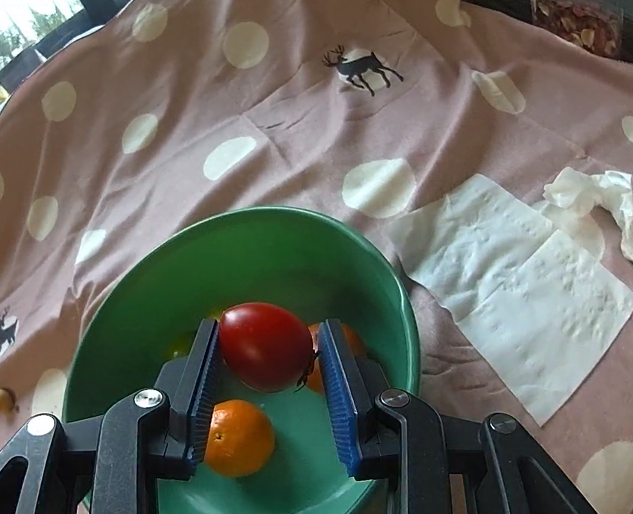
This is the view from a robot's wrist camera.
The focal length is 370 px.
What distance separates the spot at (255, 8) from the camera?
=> The spot at (255, 8) is at a depth of 412 mm.
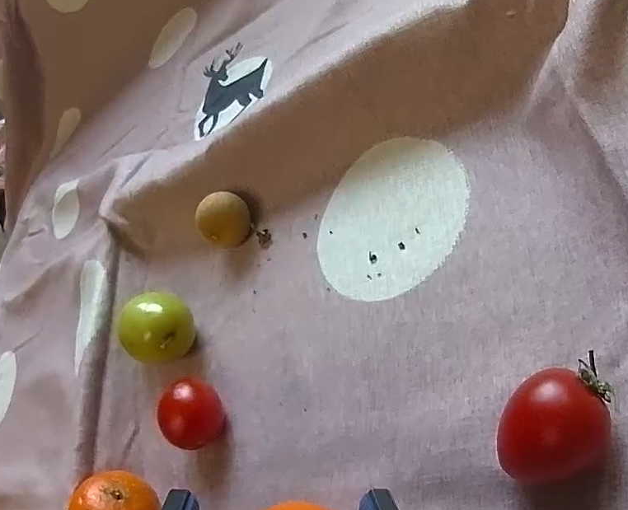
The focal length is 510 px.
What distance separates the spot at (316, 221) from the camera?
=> The spot at (316, 221) is at a depth of 216 mm.
